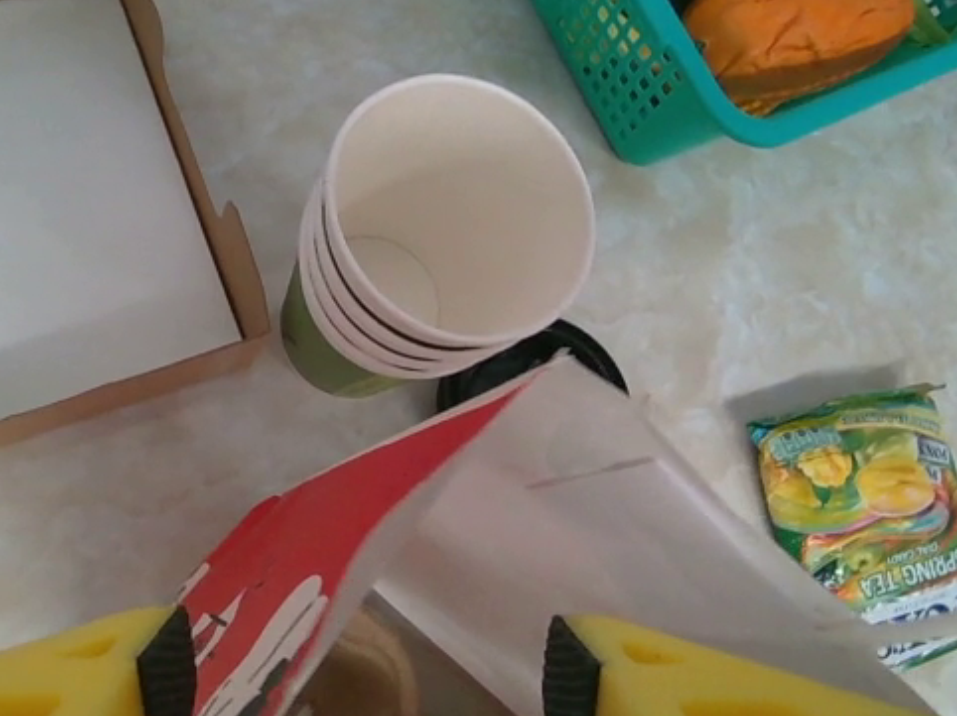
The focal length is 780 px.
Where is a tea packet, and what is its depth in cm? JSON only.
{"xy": [864, 506], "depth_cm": 40.8}
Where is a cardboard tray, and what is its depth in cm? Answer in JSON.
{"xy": [169, 141], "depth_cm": 37.3}
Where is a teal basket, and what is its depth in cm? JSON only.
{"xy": [616, 80], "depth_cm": 41.3}
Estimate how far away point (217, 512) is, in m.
0.348
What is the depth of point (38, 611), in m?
0.320
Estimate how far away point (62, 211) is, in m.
0.351
